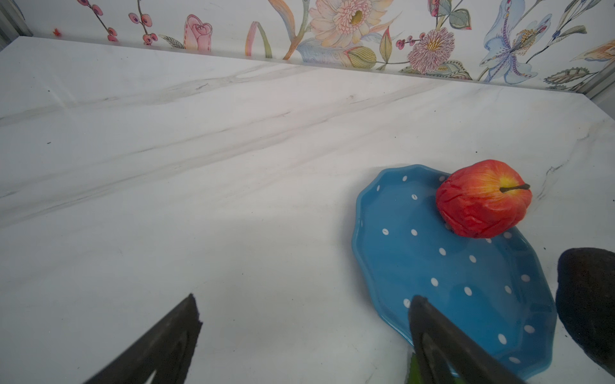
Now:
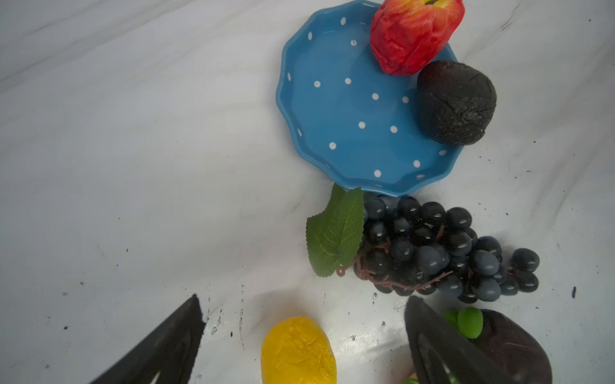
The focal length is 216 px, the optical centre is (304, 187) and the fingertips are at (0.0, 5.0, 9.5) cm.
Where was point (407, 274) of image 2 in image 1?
out of view
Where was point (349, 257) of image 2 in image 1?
out of view
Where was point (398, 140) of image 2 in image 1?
[475, 305]
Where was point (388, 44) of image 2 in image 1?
[466, 216]
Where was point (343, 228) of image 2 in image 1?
out of view
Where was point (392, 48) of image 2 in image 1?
[471, 220]
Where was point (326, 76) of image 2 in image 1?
[394, 226]
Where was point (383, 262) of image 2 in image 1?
out of view
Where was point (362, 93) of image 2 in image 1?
[429, 247]
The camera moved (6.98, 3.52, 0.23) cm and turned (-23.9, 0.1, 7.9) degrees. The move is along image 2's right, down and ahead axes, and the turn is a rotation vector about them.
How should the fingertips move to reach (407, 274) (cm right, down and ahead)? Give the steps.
Same point in image 1: out of view, so can't triangulate
Depth by eye ≈ 16.9 cm
Right of the camera ≈ 8.1 cm
Down from the camera ≈ 6.4 cm
From the fingertips = (right, down, depth) - fingertips = (8.1, 6.4, 16.9) - (0.0, 5.0, 9.5) = (8.1, 1.4, 7.4) cm
Between the fingers? no
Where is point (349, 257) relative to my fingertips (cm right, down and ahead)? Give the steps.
Same point in image 1: out of view, so can't triangulate
Depth by eye ≈ 14.8 cm
Right of the camera ≈ 3.1 cm
Down from the camera ≈ 4.5 cm
From the fingertips = (right, down, depth) - fingertips = (3.1, 4.5, 14.8) - (0.0, 5.0, 9.5) = (3.1, -0.5, 5.3) cm
Between the fingers? no
